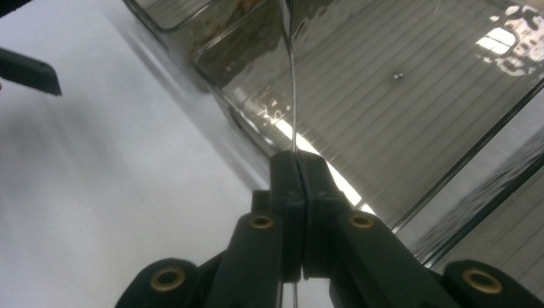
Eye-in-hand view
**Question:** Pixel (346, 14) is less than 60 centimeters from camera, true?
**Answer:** Yes

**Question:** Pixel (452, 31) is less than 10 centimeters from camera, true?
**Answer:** No

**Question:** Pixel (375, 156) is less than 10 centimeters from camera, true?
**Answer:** No

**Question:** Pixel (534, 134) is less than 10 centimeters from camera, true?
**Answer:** No

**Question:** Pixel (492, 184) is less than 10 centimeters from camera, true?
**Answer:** No

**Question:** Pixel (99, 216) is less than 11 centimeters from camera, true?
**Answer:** No

